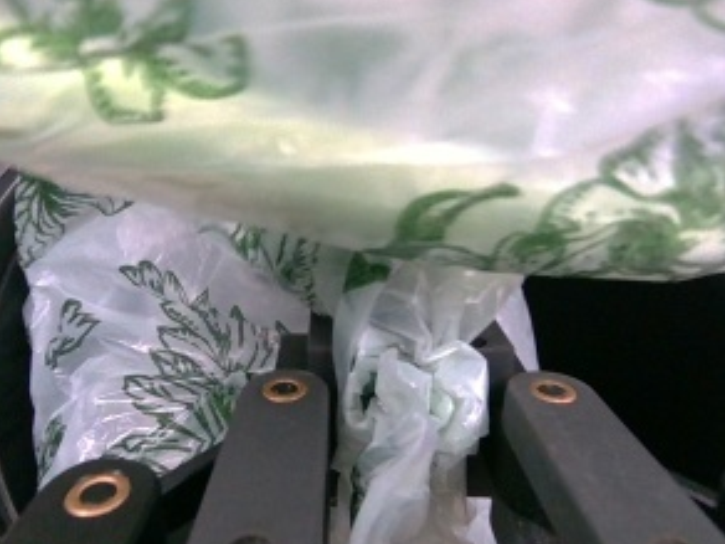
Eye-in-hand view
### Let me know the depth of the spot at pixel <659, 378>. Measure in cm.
The camera is 19.1 cm from the spot at pixel <659, 378>.

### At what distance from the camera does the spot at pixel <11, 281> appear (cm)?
Roughly 16.8 cm from the viewpoint.

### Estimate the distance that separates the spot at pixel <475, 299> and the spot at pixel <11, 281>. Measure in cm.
About 15.8 cm, straight-line.

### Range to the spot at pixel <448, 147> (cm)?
It's roughly 5.6 cm from the lens.

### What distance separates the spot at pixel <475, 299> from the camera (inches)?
It's about 3.1 in away.

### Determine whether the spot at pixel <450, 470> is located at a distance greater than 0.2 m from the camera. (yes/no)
no

